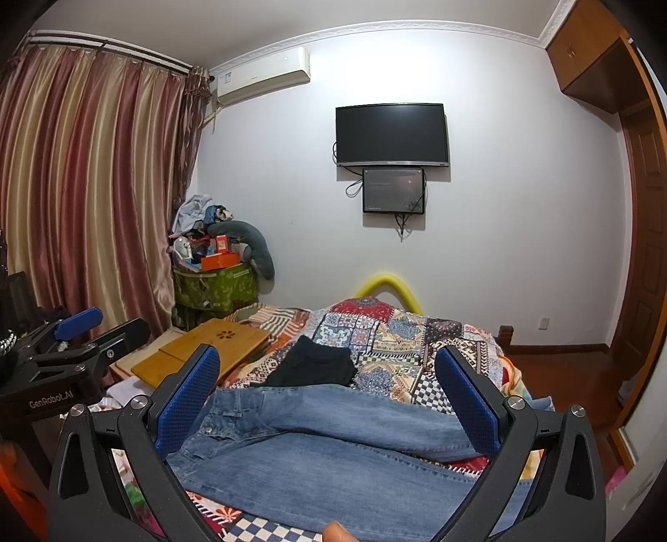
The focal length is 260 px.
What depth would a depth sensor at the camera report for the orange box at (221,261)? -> 5.3 ft
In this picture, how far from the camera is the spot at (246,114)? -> 5.8 ft
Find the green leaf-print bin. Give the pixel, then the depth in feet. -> (215,288), 5.4 ft
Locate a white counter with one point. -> I don't see a white counter.
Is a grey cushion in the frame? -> yes
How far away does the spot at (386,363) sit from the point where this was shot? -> 2.2 ft
